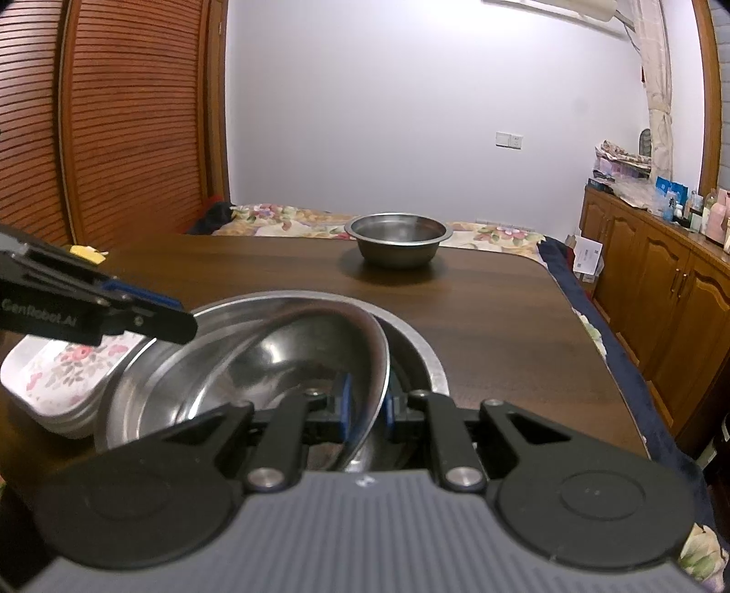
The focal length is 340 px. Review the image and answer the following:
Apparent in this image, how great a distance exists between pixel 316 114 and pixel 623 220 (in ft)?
6.194

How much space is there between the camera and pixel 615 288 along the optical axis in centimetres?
138.7

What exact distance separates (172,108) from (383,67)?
1301mm

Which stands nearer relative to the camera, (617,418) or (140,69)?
(617,418)

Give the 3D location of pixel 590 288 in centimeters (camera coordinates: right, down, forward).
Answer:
(125.8, -8.0, 160.5)

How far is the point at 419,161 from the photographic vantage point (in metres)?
1.944

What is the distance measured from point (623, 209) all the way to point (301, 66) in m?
2.051

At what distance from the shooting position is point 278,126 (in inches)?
77.89

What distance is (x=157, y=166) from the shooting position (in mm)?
967

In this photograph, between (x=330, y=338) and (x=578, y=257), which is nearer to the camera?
(x=330, y=338)

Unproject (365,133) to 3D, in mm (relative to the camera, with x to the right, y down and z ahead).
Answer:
(-5, -1048, 1916)

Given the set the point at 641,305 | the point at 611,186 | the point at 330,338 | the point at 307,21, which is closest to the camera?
the point at 330,338

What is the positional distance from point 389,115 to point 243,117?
100.8cm

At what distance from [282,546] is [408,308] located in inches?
10.86

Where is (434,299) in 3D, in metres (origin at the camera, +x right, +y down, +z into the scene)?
(0.066, -0.003, 0.323)

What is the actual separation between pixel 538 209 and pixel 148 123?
6.957ft

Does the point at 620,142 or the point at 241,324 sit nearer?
the point at 241,324

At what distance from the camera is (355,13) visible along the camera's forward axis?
1.525m

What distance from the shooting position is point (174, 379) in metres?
0.151

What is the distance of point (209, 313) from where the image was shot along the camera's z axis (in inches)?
6.65

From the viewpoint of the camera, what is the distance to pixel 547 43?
54.11 inches

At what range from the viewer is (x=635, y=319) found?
117.5 cm

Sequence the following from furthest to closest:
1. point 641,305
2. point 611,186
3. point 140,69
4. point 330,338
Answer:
point 611,186 → point 641,305 → point 140,69 → point 330,338
